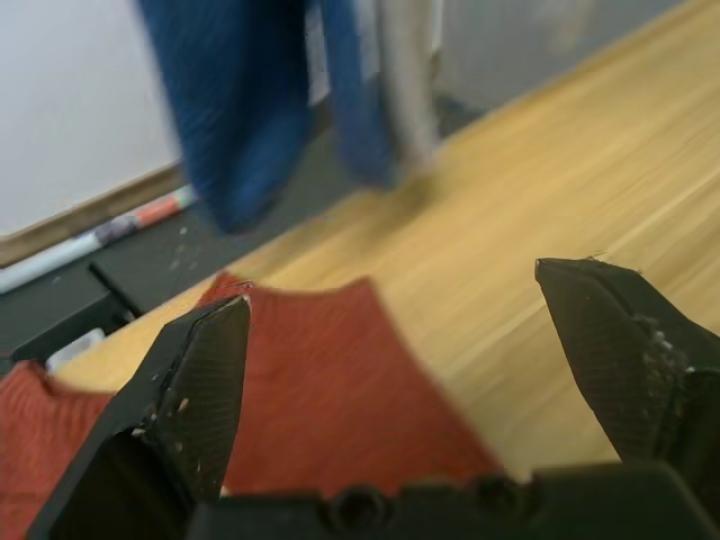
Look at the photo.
Question: Please report the distance between the lens and the surface at (576, 163).
[1] 5 in
[2] 9 in
Answer: 2

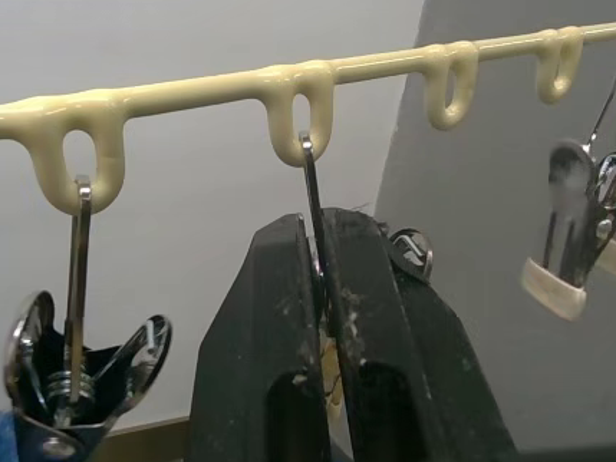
Question: Please report the distance between the lens and the surface at (155, 10).
[1] 44 in
[2] 27 in
Answer: 2

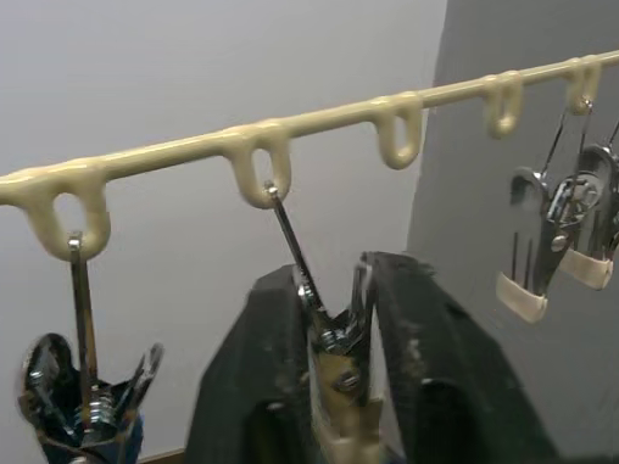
Question: Please report the distance between the lens and the surface at (306, 118).
[1] 3 in
[2] 5 in
Answer: 2

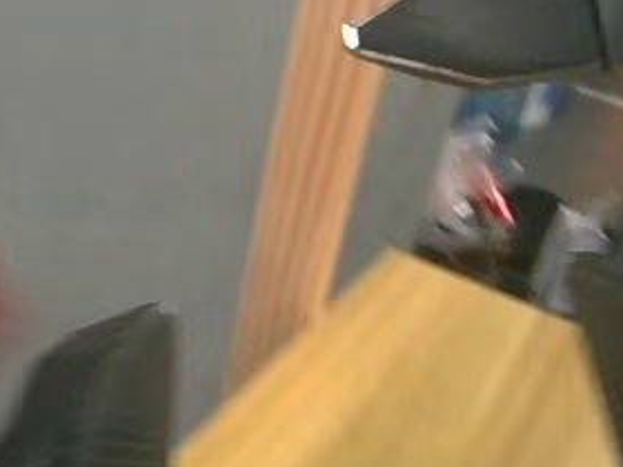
Question: Please report the distance between the lens and the surface at (167, 365).
[1] 2 in
[2] 4 in
Answer: 2

